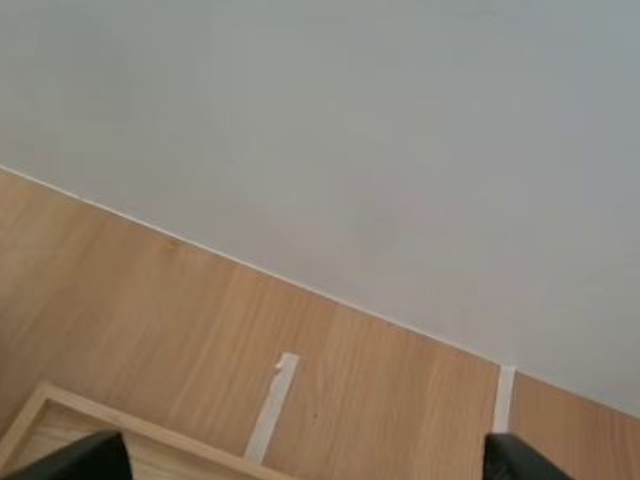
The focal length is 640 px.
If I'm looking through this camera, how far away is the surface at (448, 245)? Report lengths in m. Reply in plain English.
I'd estimate 0.413m.

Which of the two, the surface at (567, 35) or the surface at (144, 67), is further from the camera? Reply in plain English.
the surface at (144, 67)

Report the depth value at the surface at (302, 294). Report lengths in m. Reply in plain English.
Roughly 0.485m from the viewpoint.

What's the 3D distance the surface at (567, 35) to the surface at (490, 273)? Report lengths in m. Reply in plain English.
Estimated: 0.174m.

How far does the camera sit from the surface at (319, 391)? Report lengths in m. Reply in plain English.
Close to 0.439m.

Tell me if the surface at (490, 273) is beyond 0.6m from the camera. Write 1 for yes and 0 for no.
0

